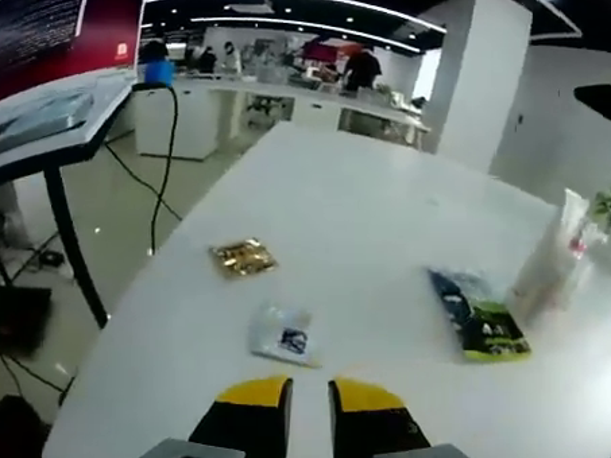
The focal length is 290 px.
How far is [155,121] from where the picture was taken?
2399mm

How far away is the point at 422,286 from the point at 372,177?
1.226 ft

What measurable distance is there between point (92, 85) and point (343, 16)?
6.005 meters

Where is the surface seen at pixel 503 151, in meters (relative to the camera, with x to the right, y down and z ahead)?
(2.467, -1.023, 2.860)

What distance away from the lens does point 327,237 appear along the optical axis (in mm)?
391

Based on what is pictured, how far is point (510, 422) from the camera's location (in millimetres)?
171

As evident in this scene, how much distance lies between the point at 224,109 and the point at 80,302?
7.768 ft

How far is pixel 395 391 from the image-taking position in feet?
0.669

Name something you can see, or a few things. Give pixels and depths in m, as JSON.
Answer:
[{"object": "pale tube", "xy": [548, 255], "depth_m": 0.263}, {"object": "dark green packet", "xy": [479, 318], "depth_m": 0.287}, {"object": "white sachet", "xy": [286, 334], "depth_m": 0.243}, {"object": "gold sachet", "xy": [243, 257], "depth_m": 0.321}, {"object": "white bench", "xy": [341, 208], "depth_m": 0.479}]

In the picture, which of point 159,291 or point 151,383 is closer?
point 151,383

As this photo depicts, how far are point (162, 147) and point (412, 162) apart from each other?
8.259ft

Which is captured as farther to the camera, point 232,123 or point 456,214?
point 232,123

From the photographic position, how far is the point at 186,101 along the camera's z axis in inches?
90.67

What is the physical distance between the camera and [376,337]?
25.4cm

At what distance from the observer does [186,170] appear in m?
2.401

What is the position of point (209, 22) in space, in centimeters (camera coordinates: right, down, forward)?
(-198.7, -431.5, 451.3)

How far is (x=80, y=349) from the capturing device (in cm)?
79.0

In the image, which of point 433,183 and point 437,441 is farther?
point 433,183
